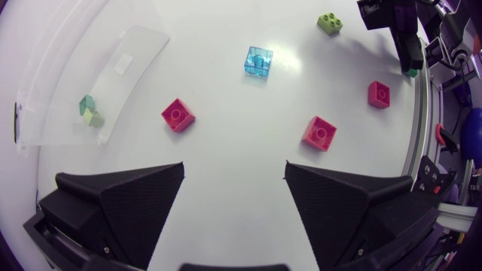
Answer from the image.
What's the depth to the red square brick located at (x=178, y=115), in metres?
Around 0.217 m.
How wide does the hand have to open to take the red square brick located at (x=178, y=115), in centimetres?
Around 3.4 cm.
